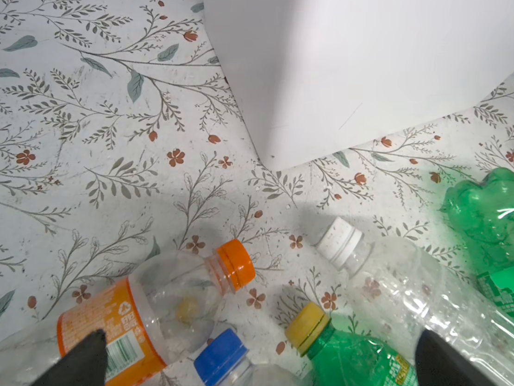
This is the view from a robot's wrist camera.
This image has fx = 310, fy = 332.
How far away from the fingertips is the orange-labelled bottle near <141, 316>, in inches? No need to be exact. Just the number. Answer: 4
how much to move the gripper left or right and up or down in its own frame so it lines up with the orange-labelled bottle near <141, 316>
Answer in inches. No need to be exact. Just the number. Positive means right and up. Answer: (-3, -2)
